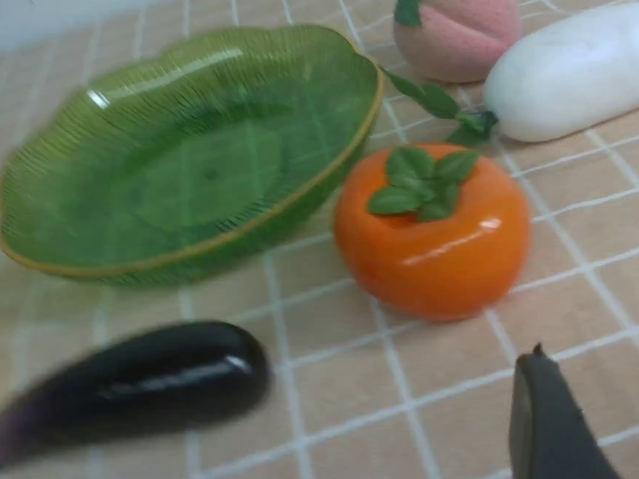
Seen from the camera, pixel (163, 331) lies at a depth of 30 cm.
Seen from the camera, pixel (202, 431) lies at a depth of 30 cm.
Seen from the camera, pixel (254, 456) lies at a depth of 28 cm.
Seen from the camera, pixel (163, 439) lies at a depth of 30 cm.
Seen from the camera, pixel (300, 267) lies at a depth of 35 cm.
